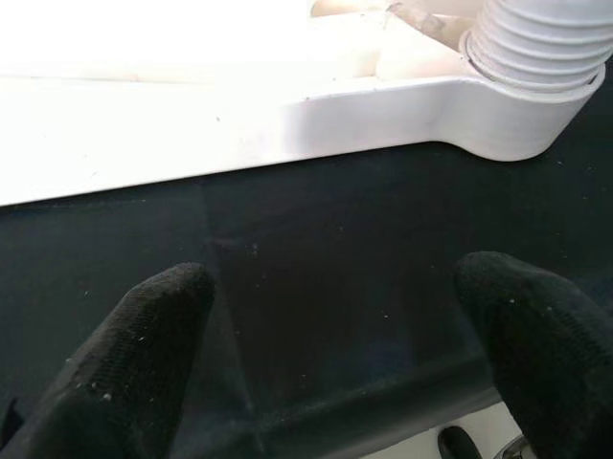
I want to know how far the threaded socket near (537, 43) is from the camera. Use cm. 15.6 centimetres.
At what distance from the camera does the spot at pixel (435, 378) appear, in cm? 15.8 centimetres.
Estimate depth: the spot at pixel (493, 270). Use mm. 85 millimetres.
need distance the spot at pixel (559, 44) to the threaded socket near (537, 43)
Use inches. 0.3 inches.
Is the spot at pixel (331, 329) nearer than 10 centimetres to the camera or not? No.
